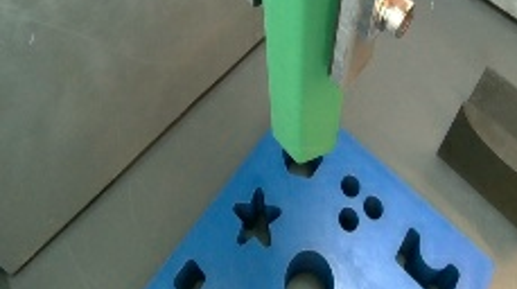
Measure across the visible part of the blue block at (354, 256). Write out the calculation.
Physical size ≈ 28.4 cm
Opposite edges: (172, 256), (484, 256)
Size in the image = 484 - 172 = 312 px
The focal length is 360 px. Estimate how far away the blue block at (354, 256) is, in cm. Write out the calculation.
Depth = focal length · physical size / size in the image = 360 · 28.4 / 312 = 32.8 cm
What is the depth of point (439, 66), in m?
0.49
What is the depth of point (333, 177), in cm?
35.6
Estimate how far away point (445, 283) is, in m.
0.33
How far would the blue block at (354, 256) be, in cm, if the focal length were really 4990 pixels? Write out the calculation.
Depth = focal length · physical size / size in the image = 4990 · 28.4 / 312 = 454.2 cm
